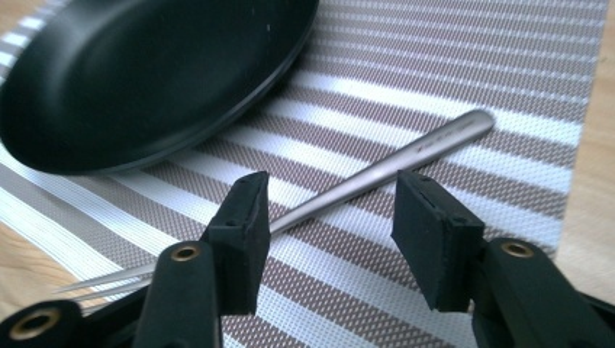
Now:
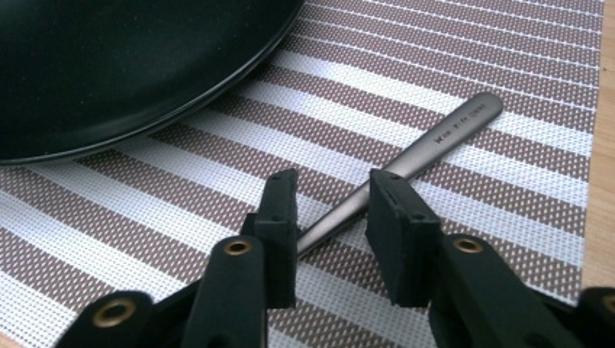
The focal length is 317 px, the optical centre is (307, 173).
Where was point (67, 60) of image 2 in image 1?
[136, 94]
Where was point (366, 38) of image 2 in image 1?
[369, 53]
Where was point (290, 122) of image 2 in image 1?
[302, 131]
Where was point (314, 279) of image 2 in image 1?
[316, 257]
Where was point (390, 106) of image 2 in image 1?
[388, 113]
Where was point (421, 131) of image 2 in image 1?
[414, 132]
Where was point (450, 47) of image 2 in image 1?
[447, 52]
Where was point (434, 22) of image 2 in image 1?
[433, 30]
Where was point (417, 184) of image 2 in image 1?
hidden
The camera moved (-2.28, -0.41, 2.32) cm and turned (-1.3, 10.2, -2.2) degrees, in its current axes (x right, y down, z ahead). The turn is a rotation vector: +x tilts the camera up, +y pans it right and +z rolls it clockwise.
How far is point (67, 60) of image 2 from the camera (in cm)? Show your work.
Same point in image 1: (136, 94)
Lens distortion: small
With the camera's turn undone = (136, 94) rotated by (1.3, -10.2, 2.2) degrees = (57, 67)
Parallax in x = 57 - 67 = -10 px
Pixels from centre = 57 - 307 = -250 px
Depth = (focal length * move right - pixels from centre * move ahead) / parallax = (317 * (-2.28) - (-250) * 2.32) / (-10) = (-722.76 - (-580)) / (-10) = -142.76 / (-10) = 14.3 cm
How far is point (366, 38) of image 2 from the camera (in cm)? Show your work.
Same point in image 1: (369, 53)
Lens distortion: small
With the camera's turn undone = (369, 53) rotated by (1.3, -10.2, 2.2) degrees = (317, 49)
Parallax in x = 317 - 366 = -49 px
Pixels from centre = 317 - 307 = 10 px
Depth = (focal length * move right - pixels from centre * move ahead) / parallax = (317 * (-2.28) - 10 * 2.32) / (-49) = (-722.76 - 23.2) / (-49) = -745.96 / (-49) = 15.2 cm
